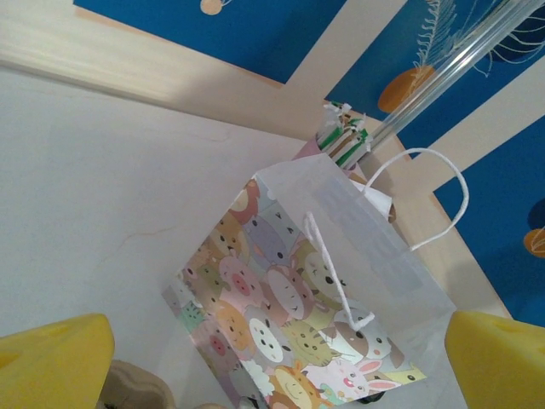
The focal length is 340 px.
Tell me which way, left or right, the TCP should go for the bag seen at 256,298.
left

Suppose you drive the end effector forward by 3 inches. Would you still come up short of the bag seen at 256,298? Yes or no?
yes

